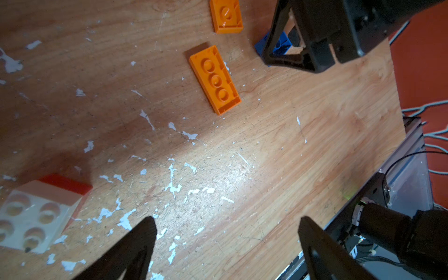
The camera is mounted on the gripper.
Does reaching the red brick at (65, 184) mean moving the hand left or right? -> Left.
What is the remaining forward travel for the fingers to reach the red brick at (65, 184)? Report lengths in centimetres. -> Roughly 4cm.
